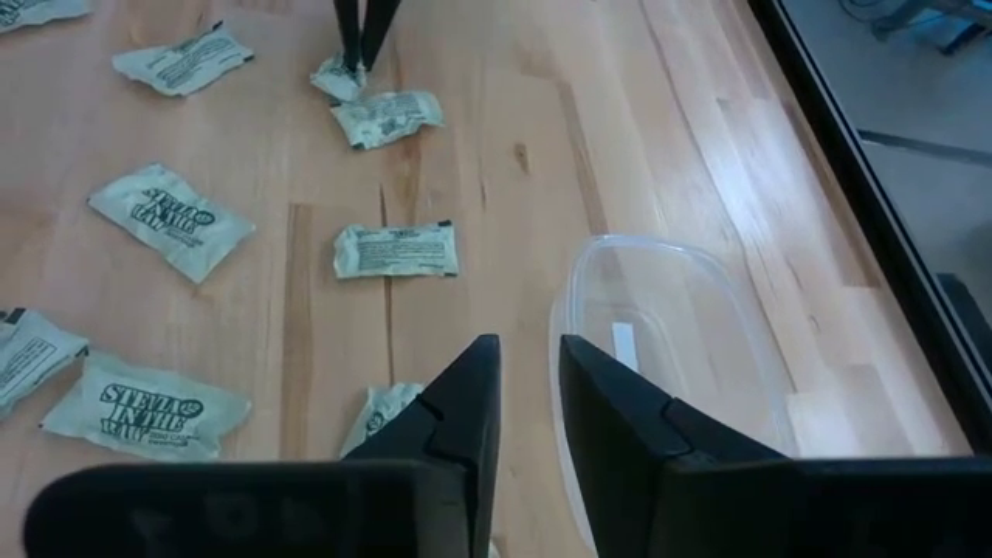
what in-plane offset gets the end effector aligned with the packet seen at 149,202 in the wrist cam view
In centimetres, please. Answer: Left: 15.9 cm, then up: 1.0 cm
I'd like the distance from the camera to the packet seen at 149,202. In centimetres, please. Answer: 21.5 cm
